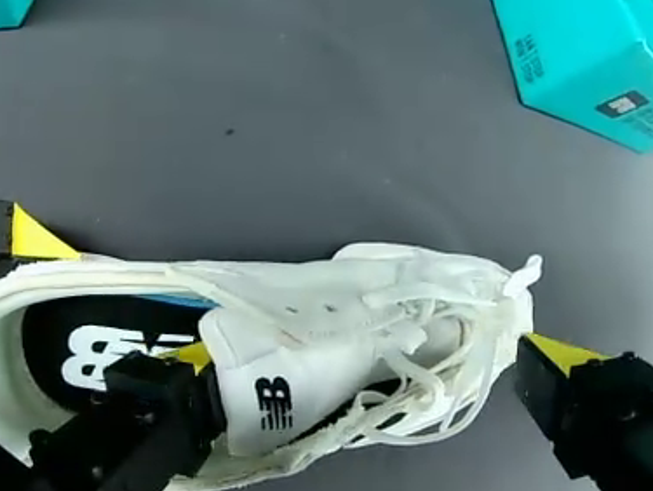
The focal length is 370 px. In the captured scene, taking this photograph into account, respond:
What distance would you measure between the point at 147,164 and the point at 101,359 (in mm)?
102

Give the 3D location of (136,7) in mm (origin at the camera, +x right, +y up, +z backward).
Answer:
(-130, 145, -176)

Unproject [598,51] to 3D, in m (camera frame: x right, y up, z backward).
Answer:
(0.217, 0.155, -0.204)

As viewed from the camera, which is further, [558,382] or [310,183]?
[310,183]

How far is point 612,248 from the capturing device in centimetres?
33.5

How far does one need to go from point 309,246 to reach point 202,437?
0.448ft

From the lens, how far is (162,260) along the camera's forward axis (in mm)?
175

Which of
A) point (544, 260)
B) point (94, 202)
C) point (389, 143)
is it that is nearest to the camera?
point (94, 202)

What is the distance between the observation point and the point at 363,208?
0.220 metres

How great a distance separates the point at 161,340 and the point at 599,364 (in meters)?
0.149

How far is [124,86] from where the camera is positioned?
17.3 centimetres

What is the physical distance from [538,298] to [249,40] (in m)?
0.299

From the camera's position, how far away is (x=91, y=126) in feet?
0.540

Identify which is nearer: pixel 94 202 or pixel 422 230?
pixel 94 202

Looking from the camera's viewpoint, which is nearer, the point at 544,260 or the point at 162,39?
the point at 162,39

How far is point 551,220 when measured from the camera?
290 mm

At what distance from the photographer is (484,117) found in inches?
10.70

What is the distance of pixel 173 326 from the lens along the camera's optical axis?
0.448 ft

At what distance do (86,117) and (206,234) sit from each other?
0.098 m

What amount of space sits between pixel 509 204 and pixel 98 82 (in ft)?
1.009

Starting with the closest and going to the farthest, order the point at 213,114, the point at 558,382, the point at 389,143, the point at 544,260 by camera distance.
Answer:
the point at 558,382 < the point at 213,114 < the point at 389,143 < the point at 544,260

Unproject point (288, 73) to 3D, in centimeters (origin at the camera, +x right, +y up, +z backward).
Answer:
(-2.7, 10.6, -21.1)

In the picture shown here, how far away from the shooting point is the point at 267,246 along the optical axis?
0.644 feet
